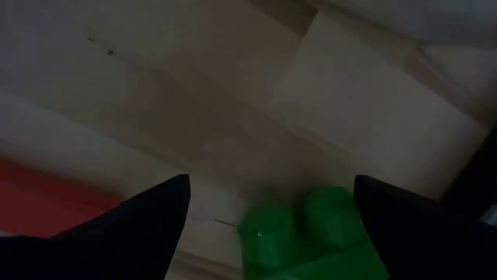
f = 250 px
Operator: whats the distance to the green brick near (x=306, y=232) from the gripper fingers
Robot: ~0.025m
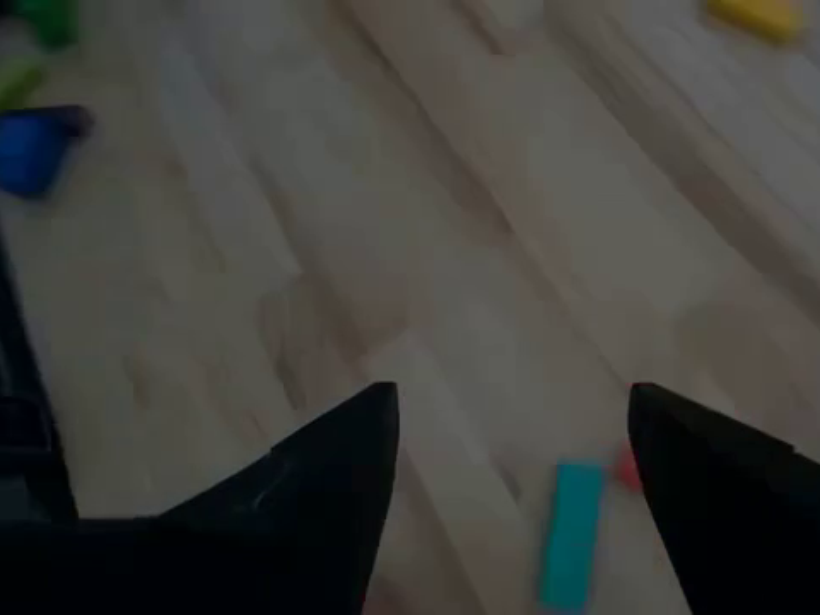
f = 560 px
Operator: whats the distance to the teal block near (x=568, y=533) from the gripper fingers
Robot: ~0.222m
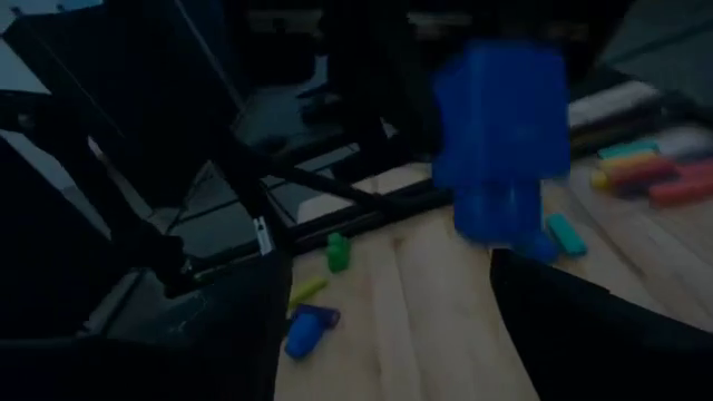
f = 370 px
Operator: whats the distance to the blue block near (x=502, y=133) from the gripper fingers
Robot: ~0.049m
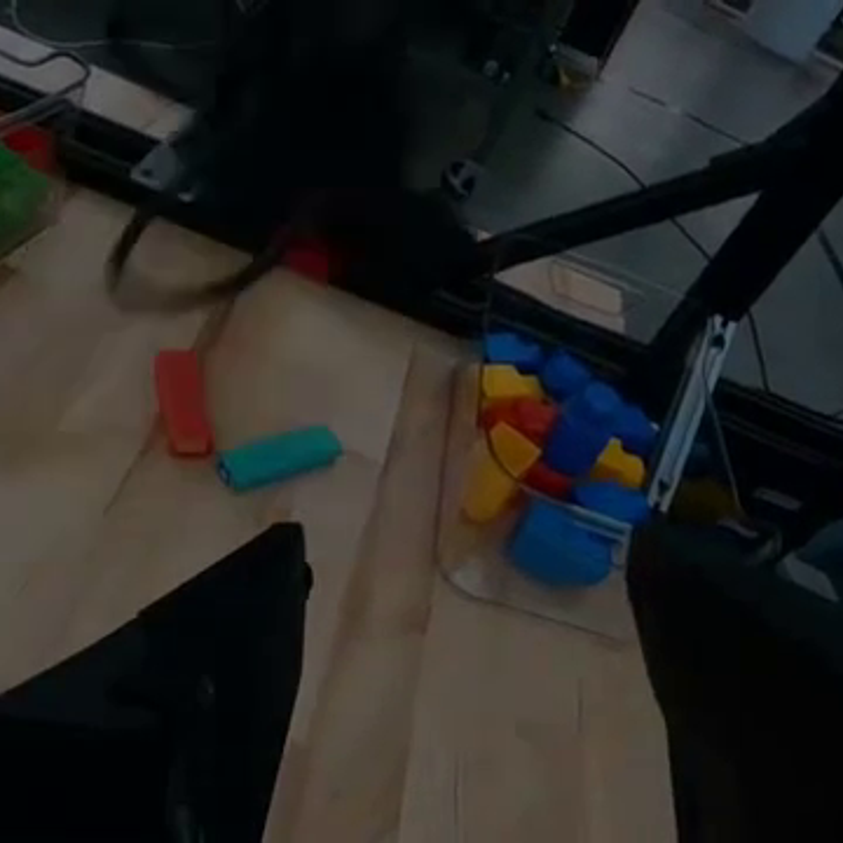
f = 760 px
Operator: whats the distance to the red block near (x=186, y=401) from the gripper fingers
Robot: ~0.377m
